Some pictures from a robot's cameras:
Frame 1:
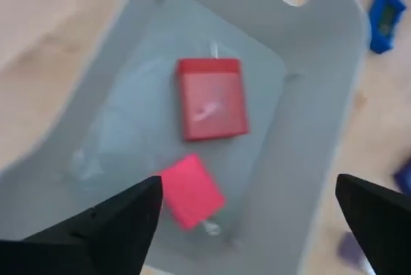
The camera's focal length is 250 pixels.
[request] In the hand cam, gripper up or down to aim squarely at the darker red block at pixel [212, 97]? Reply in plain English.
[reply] For the jaws to point directly at the darker red block at pixel [212, 97], the camera frame direction is up.
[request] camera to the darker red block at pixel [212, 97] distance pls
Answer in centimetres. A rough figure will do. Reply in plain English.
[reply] The darker red block at pixel [212, 97] is at a depth of 17 cm.
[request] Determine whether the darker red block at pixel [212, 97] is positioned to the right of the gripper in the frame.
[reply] no
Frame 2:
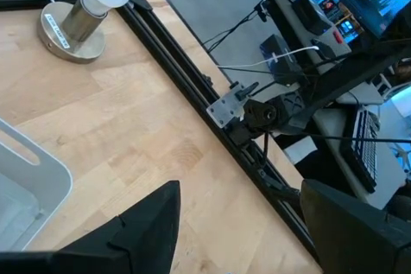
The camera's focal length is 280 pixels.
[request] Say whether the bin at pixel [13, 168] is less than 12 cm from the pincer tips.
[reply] no
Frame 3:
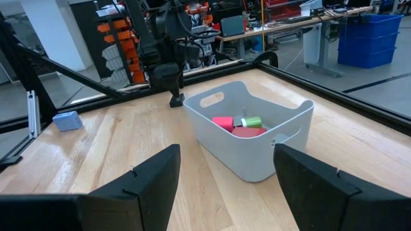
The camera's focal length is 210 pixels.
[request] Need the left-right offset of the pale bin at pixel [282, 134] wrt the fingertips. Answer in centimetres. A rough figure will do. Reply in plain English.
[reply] Centering the tool tip on the pale bin at pixel [282, 134] calls for a sideways translation of 9 cm right.
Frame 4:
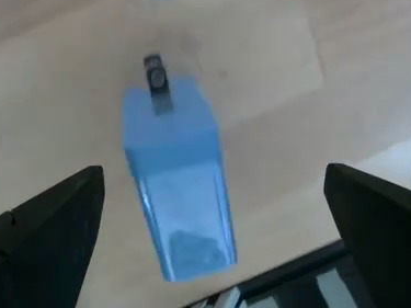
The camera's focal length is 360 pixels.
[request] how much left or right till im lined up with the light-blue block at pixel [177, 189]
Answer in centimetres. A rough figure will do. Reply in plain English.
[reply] The off-center distance of the light-blue block at pixel [177, 189] from the gripper centerline is 1 cm left.
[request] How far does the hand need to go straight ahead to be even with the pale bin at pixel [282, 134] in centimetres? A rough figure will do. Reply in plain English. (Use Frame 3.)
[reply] Only counting the approach direction, the pale bin at pixel [282, 134] is forward of the fingertip plane by 15 cm.
